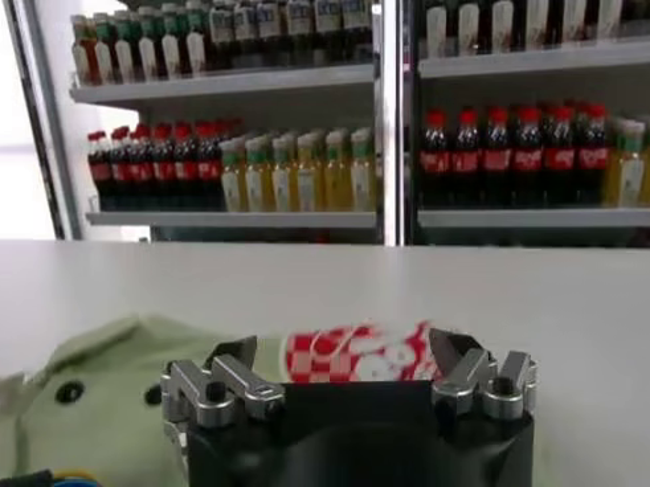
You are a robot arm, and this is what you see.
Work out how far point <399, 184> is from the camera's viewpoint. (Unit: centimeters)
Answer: 100.2 centimeters
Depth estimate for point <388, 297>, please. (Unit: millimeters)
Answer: 452 millimeters
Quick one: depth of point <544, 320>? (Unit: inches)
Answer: 15.1 inches
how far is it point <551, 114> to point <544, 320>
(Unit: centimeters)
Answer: 82.4 centimeters
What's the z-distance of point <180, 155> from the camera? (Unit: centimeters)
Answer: 124.3 centimeters
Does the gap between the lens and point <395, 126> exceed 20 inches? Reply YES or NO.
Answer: YES
